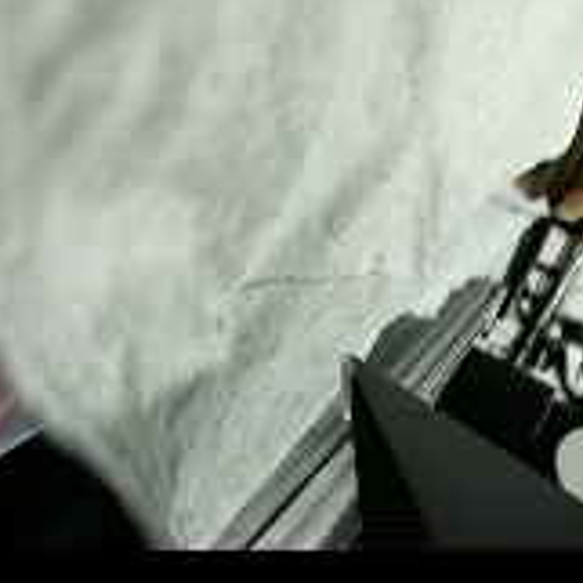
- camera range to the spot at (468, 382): 651 mm
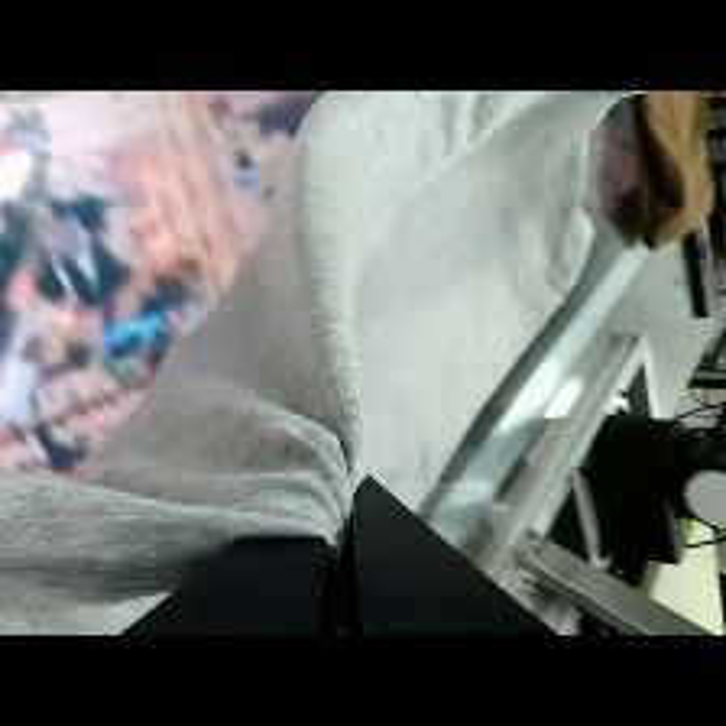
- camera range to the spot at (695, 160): 884 mm
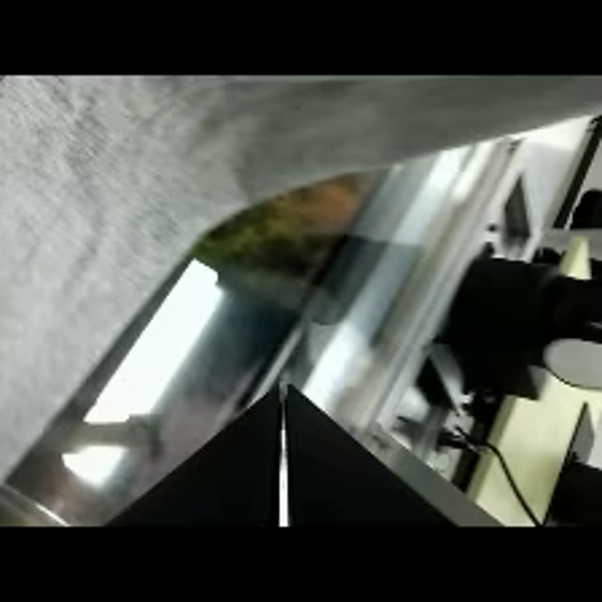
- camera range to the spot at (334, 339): 475 mm
